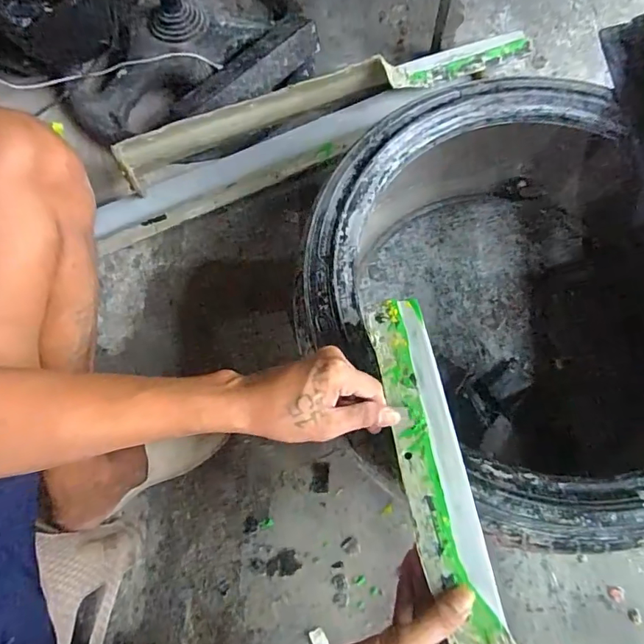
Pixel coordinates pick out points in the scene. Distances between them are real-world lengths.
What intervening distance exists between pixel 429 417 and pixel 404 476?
0.187 feet

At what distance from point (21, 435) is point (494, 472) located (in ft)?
1.380

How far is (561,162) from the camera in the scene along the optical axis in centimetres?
77.5

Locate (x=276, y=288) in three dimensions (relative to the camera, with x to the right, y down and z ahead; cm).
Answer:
(-7.5, -5.4, 80.6)

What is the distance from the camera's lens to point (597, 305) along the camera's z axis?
0.737 m

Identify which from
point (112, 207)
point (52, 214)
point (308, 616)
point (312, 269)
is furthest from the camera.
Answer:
point (112, 207)

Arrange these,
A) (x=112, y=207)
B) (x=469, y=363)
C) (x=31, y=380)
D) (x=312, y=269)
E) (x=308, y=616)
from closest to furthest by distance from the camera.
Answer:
1. (x=31, y=380)
2. (x=312, y=269)
3. (x=308, y=616)
4. (x=469, y=363)
5. (x=112, y=207)

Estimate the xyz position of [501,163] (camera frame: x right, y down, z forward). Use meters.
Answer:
(0.305, -0.266, 0.812)

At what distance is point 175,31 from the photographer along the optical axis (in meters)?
0.902

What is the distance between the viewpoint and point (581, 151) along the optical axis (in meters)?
0.757

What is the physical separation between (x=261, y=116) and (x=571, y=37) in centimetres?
67.6

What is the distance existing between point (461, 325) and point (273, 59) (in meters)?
0.579

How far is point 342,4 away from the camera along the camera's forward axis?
39.90 inches

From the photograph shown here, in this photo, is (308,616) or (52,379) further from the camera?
(308,616)

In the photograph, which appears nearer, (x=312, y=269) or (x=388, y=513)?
(x=312, y=269)

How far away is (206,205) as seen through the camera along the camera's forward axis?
0.794m

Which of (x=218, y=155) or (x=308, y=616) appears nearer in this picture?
(x=308, y=616)

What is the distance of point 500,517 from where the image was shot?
46.3cm

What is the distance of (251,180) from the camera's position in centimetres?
82.2

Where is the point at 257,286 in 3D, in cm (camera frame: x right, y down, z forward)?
(-10.7, -5.8, 81.2)

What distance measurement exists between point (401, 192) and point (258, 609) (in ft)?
2.200

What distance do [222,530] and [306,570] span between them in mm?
132

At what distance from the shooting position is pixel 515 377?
0.723 meters
